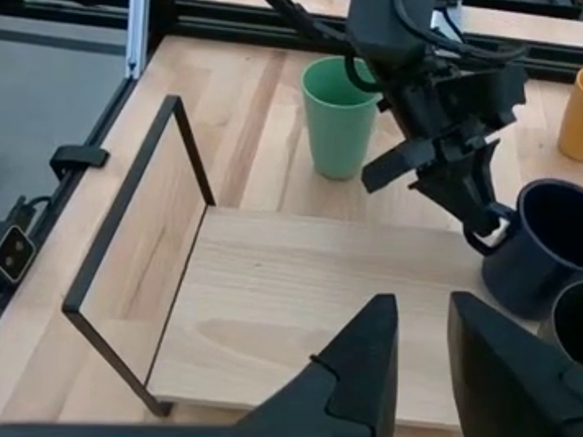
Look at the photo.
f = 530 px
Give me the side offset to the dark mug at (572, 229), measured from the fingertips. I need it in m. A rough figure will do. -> 0.17 metres to the right
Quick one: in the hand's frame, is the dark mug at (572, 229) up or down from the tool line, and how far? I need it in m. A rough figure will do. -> 0.12 metres down
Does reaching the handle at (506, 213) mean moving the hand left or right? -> right
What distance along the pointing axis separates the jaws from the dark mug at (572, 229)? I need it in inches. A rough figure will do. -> 14 inches
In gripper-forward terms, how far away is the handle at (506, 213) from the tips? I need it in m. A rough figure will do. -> 0.33 metres
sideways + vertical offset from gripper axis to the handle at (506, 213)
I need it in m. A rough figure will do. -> 0.11 metres to the right, then 0.09 metres down
